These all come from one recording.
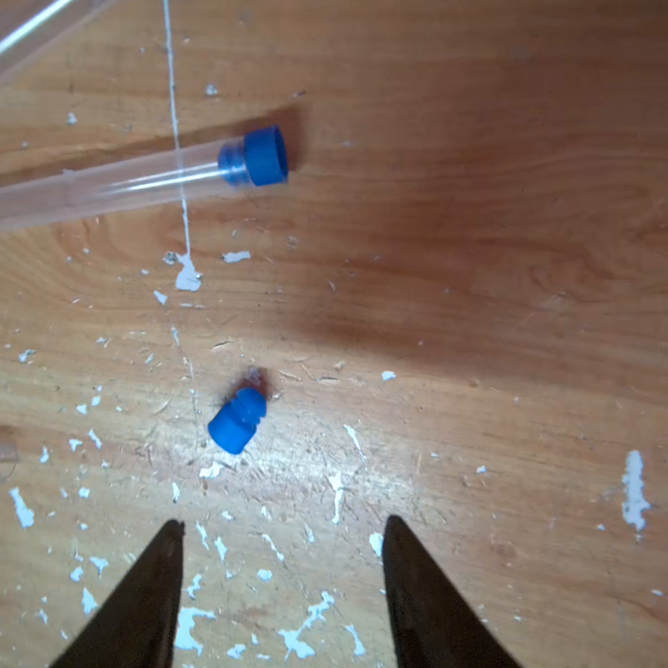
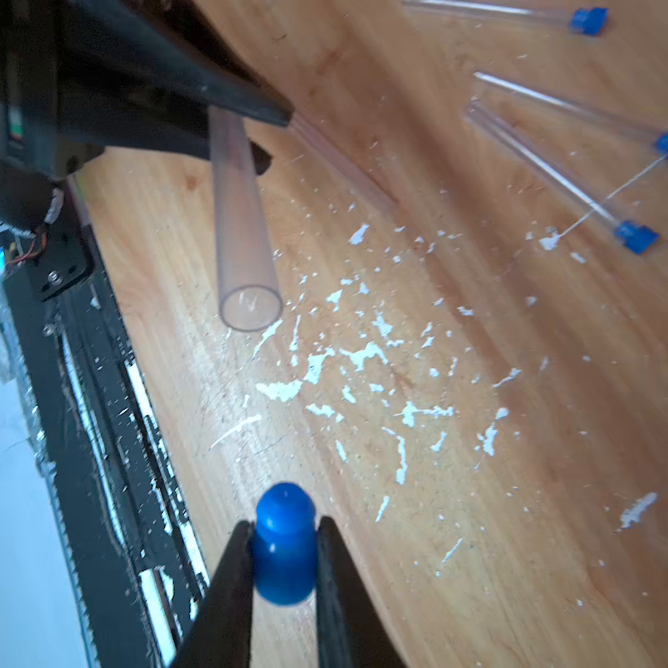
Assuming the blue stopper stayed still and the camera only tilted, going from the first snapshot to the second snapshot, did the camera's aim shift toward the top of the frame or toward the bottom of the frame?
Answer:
Toward the top of the frame.
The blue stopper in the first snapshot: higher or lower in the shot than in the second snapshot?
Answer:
Higher.
